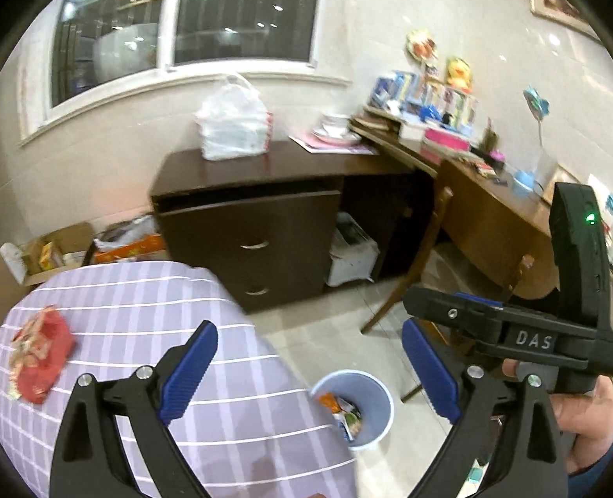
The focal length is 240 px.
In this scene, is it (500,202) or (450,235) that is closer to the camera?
(500,202)

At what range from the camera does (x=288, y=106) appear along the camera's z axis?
2.981ft

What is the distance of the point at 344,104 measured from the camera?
0.975m

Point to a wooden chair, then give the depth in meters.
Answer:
[424,260], 0.696 meters

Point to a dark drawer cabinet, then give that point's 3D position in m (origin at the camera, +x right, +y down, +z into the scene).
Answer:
[260, 237], at (-0.146, -0.037, 0.752)

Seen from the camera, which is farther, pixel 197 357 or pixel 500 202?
pixel 500 202

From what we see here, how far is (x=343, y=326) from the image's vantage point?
1036mm

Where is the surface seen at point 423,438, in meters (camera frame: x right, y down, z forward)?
(0.456, 0.733, 0.631)

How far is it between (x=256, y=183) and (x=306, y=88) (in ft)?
1.901

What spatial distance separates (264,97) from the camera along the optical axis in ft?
2.771

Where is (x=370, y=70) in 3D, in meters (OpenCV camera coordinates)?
(0.297, -0.849, 0.877)

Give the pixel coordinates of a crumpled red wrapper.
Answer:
(39, 356)

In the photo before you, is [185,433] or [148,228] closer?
[185,433]

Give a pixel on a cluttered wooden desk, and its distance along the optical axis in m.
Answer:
(490,198), 0.392 m

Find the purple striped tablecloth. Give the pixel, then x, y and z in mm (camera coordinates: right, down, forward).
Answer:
(158,307), at (-165, 64, 226)

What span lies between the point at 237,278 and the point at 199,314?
0.631 metres

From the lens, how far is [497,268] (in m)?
0.425

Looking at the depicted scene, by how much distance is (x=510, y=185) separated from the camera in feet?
2.258

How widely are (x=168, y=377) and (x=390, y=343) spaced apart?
107.4 cm

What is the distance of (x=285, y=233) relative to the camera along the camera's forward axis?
77.8 cm

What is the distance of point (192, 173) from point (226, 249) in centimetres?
26.3

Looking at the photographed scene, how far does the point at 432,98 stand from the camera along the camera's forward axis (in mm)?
900

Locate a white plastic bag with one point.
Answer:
[233,124]
